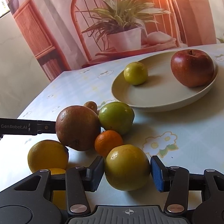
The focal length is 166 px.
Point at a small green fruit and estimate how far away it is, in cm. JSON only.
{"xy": [135, 73], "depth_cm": 30.0}
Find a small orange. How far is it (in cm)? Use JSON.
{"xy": [108, 143], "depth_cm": 19.5}
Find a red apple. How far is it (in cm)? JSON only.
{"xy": [192, 68], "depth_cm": 21.4}
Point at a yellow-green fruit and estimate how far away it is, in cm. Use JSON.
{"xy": [127, 167], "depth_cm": 11.9}
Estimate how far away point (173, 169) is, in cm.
9.6
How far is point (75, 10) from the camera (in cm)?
51.5
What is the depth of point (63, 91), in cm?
46.5
